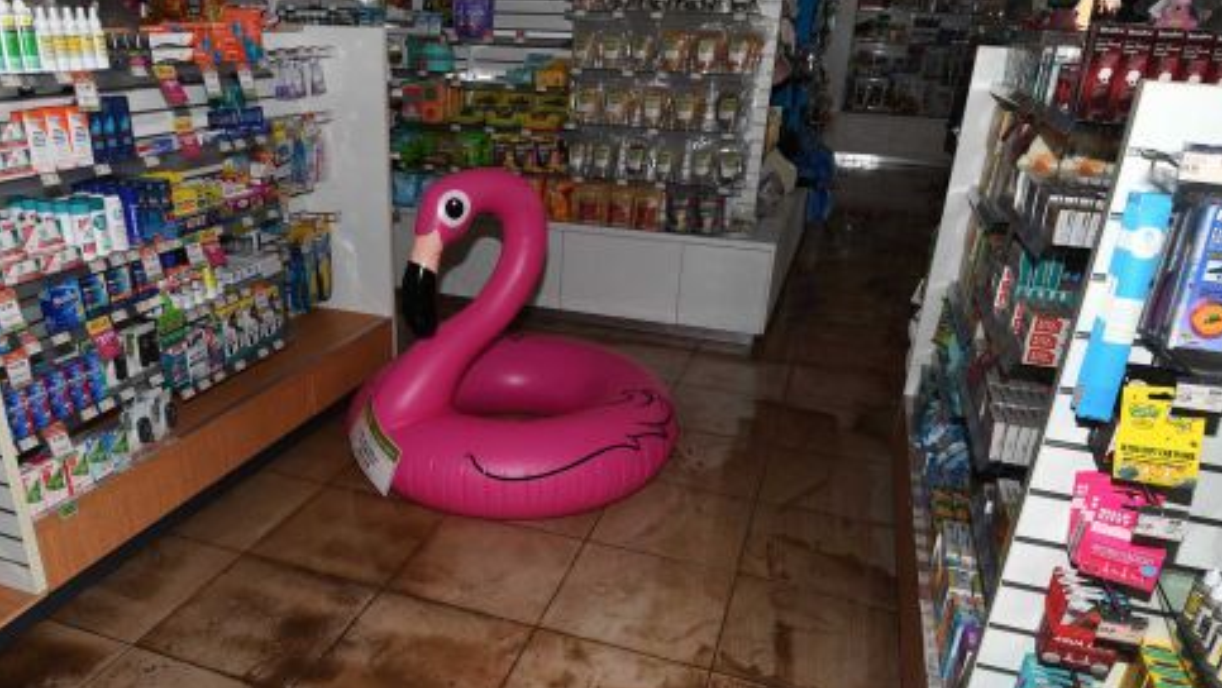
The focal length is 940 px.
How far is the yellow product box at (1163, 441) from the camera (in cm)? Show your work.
Endpoints: (1169, 385), (1148, 487)
Physical size ≈ 19.9 cm
Size in the image = √((1169 − 1148)² + (487 − 385)²) = 104 px
Distance = focal length × physical size ÷ size in the image = 940 × 19.9 ÷ 104 = 179.9 cm
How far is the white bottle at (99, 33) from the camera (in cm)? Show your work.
Endpoints: (93, 5), (101, 70)
Physical size ≈ 24.0 cm
Size in the image = √((101 − 93)² + (70 − 5)²) = 65 px
Distance = focal length × physical size ÷ size in the image = 940 × 24.0 ÷ 65 = 347.1 cm
